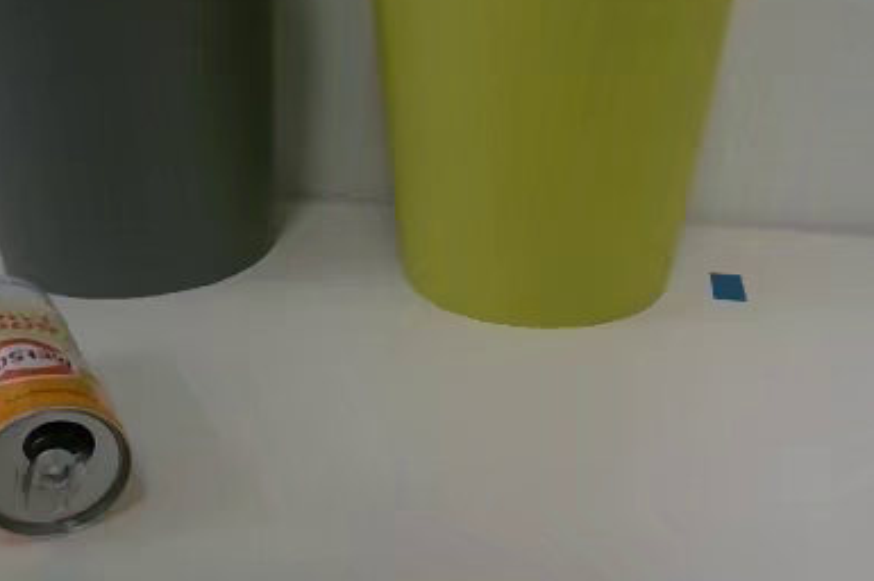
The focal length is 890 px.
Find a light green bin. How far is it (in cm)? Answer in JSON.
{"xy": [555, 73], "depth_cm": 39.5}
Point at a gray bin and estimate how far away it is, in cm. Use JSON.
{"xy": [116, 48], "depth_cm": 41.3}
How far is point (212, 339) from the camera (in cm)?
44.7
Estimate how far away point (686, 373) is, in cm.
43.7
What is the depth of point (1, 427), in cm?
29.0
